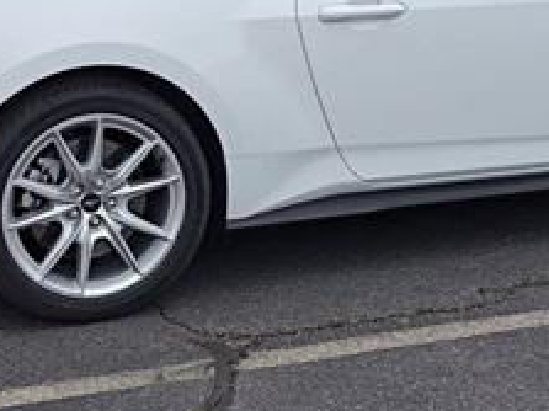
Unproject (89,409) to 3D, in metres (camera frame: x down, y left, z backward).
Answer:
(0.54, 0.49, -3.65)

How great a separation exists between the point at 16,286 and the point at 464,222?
1.77 meters

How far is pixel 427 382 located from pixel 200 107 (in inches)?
41.2

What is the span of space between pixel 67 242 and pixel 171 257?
0.32m

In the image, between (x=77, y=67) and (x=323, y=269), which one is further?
(x=323, y=269)

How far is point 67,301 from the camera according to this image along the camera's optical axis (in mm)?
4106

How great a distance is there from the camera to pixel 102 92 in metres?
3.95

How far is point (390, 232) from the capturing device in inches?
195

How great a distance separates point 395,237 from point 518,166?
558 millimetres

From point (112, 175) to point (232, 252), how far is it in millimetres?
845

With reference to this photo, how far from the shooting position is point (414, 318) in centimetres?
422

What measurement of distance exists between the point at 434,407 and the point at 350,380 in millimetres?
266

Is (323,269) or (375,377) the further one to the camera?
(323,269)

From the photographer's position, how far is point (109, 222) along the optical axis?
4110 millimetres

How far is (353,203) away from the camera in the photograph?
14.6 ft

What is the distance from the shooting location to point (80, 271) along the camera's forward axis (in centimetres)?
411

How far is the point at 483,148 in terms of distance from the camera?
4518 mm

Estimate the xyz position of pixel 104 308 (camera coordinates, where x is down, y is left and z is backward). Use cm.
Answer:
(31, 51, -416)

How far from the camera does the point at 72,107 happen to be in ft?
12.9

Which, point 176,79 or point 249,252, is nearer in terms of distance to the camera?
point 176,79

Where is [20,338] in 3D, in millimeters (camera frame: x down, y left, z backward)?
(391, 748, -4080)
